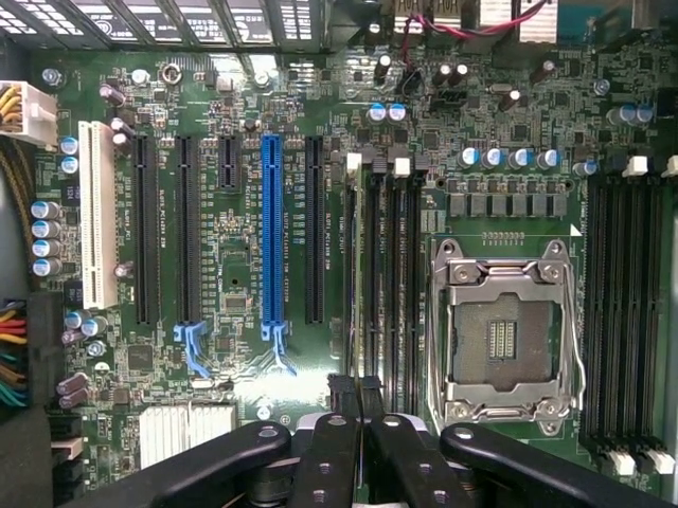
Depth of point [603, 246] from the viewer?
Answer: approx. 0.214 m
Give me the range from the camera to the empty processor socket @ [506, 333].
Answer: approx. 0.214 m
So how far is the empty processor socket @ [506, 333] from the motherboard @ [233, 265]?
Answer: approx. 0.144 m
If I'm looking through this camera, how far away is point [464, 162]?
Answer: approx. 0.206 m
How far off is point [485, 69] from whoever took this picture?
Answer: approx. 0.209 m
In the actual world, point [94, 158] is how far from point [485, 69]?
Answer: approx. 0.194 m
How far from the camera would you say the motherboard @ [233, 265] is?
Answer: approx. 0.209 m
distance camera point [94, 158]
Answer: approx. 0.190 m
